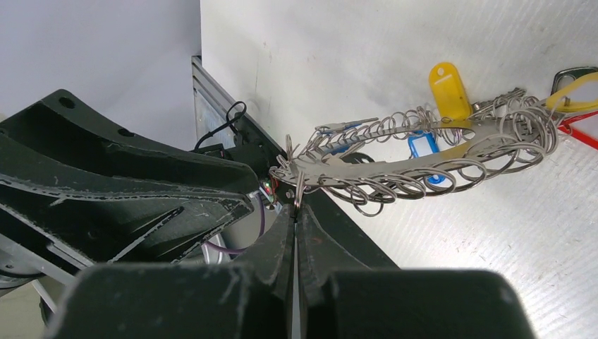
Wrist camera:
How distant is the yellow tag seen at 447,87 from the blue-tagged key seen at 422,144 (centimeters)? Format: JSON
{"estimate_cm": 4.9}
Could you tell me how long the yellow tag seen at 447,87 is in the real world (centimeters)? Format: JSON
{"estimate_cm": 4.4}
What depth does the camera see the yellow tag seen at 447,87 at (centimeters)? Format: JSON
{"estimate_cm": 22.2}
